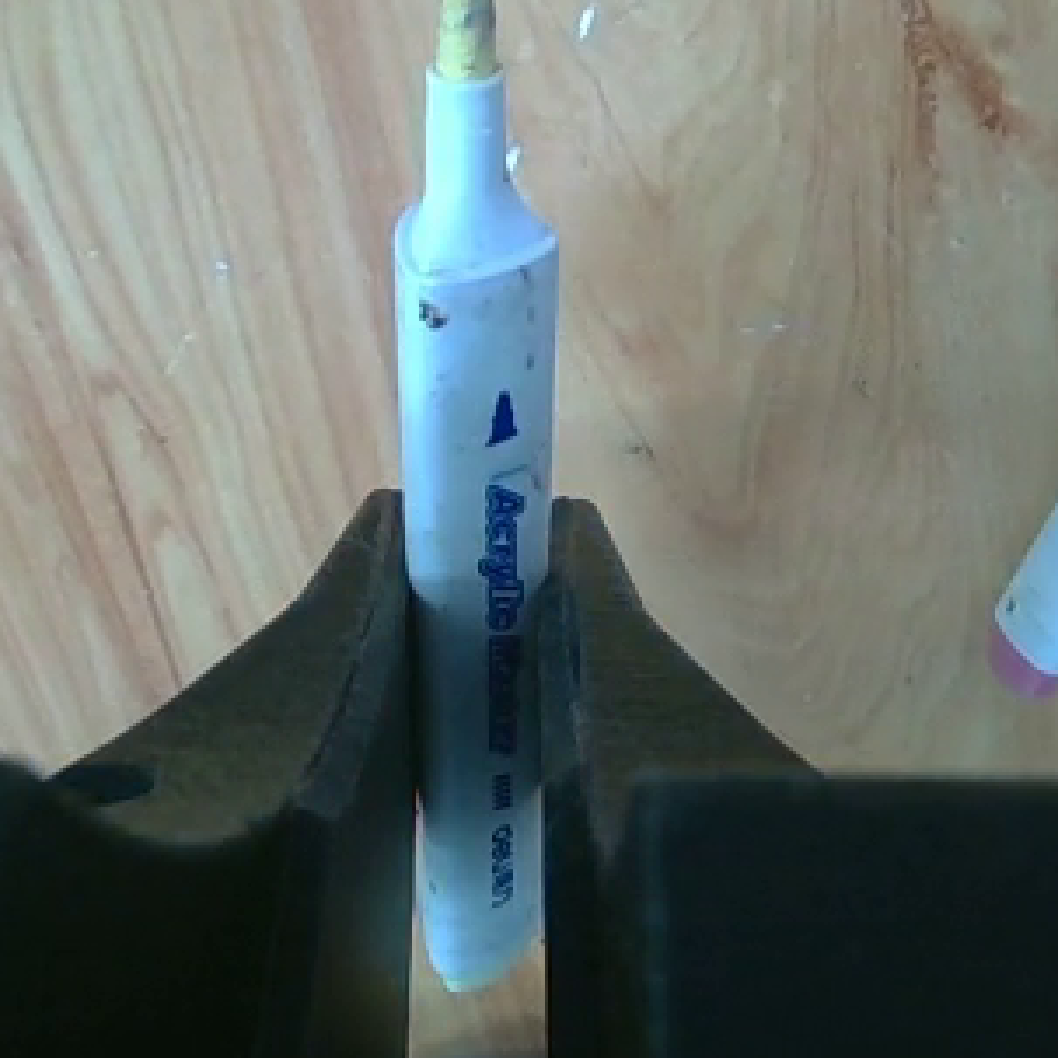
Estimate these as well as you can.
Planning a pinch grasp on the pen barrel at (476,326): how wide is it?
0.4 inches.
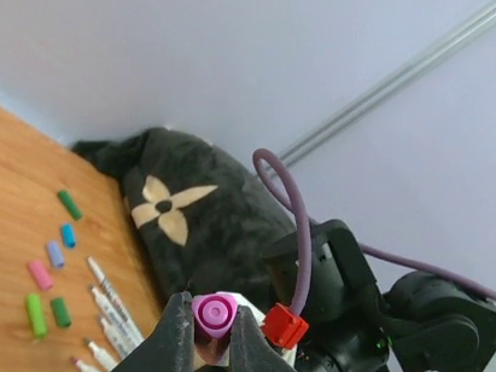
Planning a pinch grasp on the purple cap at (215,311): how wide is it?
0.4 inches.
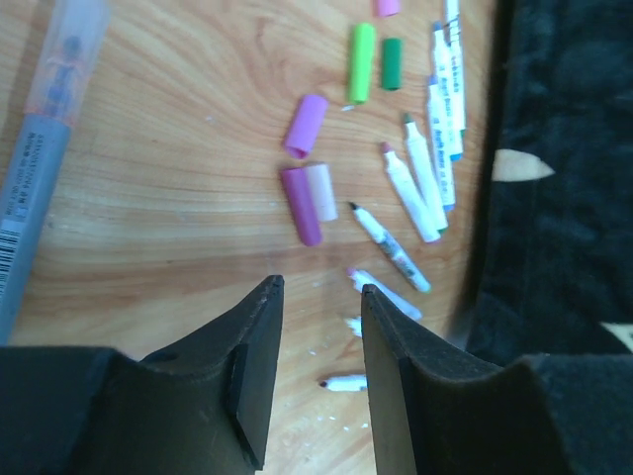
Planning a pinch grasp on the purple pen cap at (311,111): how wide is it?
0.5 inches.
